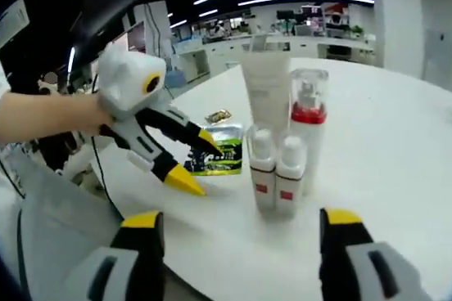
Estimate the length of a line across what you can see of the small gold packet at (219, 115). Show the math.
Actual span ≈ 6.7 cm
Edge pixels: (206, 120), (229, 112)
Apparent span = √((229 - 206)² + (120 - 112)²) = 24 px
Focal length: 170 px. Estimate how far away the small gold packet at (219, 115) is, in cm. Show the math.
Distance = focal length · actual span / apparent span = 170 · 6.7 / 24 = 47.5 cm
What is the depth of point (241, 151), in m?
0.33
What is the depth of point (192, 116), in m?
0.50
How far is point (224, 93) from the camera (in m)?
0.61
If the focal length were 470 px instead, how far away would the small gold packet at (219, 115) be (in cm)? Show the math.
Distance = focal length · actual span / apparent span = 470 · 6.7 / 24 = 131.2 cm
